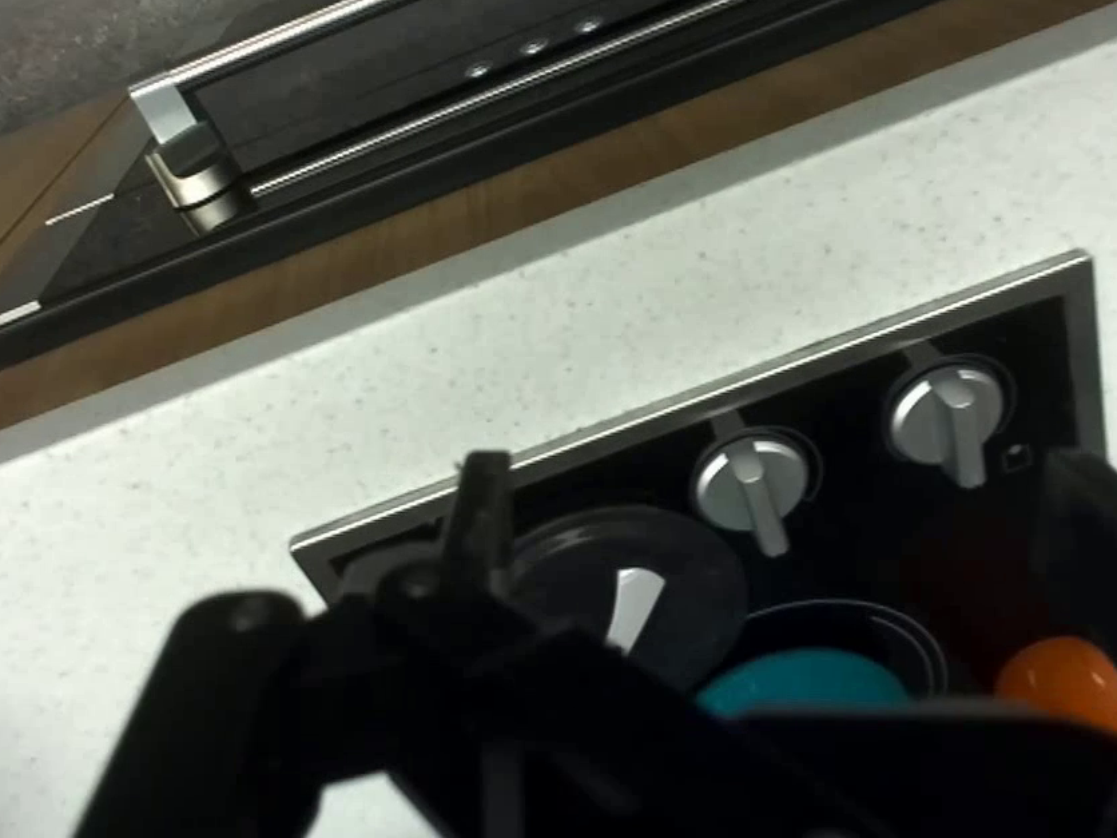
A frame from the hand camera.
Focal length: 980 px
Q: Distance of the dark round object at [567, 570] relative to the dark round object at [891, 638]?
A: 15.5 cm
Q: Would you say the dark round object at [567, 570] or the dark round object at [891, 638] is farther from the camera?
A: the dark round object at [891, 638]
